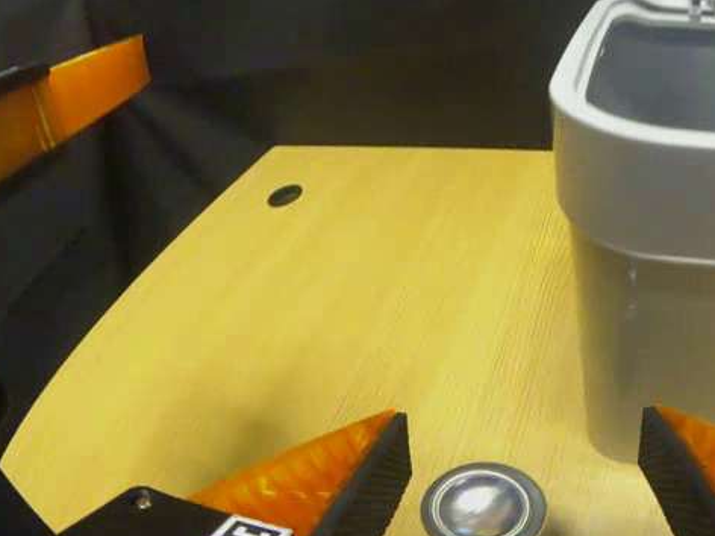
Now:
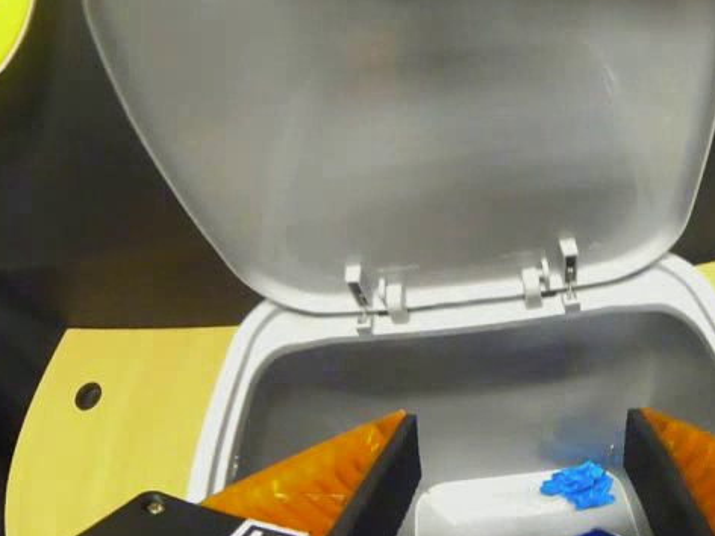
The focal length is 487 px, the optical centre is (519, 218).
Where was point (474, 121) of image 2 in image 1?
out of view
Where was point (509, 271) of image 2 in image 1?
out of view
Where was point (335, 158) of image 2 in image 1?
out of view
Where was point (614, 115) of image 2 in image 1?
out of view
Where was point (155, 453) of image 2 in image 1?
[358, 230]
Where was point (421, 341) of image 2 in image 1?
out of view
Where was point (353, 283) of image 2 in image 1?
out of view
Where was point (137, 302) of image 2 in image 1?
[377, 112]
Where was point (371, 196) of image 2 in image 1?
out of view
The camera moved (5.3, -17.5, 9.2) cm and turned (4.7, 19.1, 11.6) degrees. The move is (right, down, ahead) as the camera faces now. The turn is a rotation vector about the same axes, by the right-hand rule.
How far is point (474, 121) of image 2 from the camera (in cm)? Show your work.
In image 1: out of view, so can't triangulate
Depth ≈ 14.1 cm
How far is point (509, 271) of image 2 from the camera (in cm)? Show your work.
In image 1: out of view, so can't triangulate
Depth ≈ 19.4 cm
